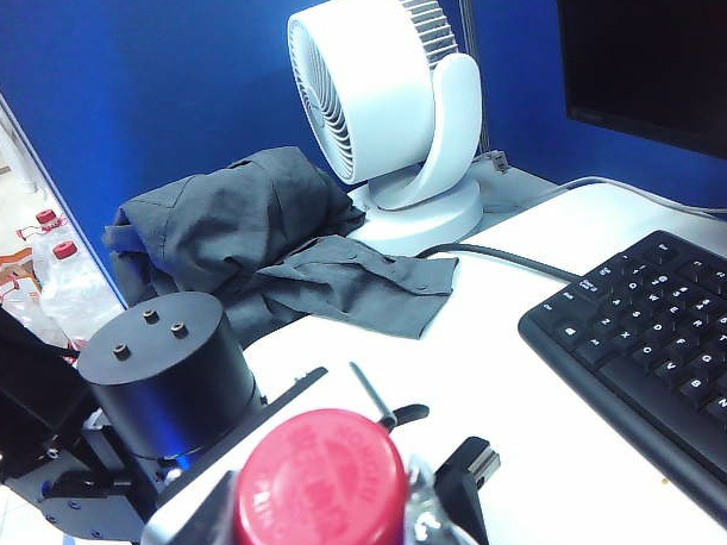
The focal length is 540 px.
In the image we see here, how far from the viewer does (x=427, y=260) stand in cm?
54.7

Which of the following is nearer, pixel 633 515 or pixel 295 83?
pixel 633 515

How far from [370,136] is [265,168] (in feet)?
0.376

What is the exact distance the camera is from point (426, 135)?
1.895ft

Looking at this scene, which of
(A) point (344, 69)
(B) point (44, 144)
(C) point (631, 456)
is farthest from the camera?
(B) point (44, 144)

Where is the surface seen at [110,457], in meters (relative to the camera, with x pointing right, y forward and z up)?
(-0.116, 0.252, -0.085)

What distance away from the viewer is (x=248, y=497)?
0.089 metres

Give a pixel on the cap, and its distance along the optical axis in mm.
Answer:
[321,480], 91 mm

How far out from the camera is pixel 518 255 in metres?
0.531

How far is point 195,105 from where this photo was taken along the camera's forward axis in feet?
2.135

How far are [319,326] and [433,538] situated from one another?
44.2 cm

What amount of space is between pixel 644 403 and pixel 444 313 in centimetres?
18.8

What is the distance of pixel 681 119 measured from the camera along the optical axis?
13.70 inches

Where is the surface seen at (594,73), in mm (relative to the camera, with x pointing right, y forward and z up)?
(169, 395, 146)

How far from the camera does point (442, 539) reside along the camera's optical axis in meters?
0.080

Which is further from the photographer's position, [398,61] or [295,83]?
[295,83]

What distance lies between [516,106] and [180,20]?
439mm

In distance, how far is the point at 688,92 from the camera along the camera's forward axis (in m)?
0.333
